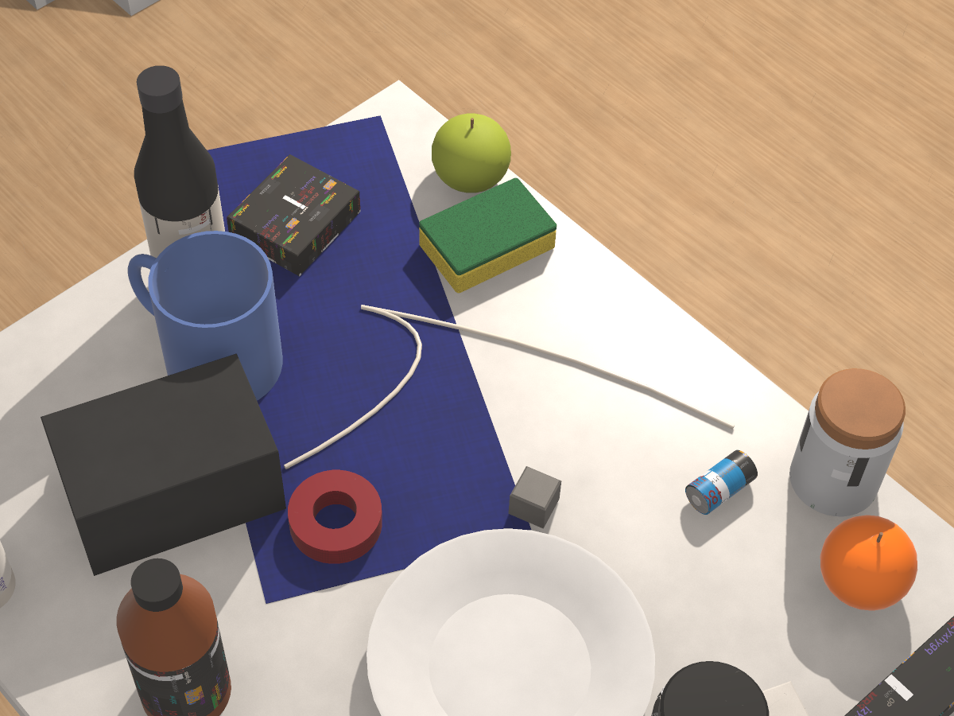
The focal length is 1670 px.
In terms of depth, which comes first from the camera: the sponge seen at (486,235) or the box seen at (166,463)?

The box

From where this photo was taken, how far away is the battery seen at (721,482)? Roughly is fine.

1.2 metres

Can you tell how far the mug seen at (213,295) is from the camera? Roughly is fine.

1.3 metres

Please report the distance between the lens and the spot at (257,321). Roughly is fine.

1.2 metres

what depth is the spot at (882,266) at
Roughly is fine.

2.2 metres

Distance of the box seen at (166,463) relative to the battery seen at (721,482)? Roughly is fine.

0.4 metres

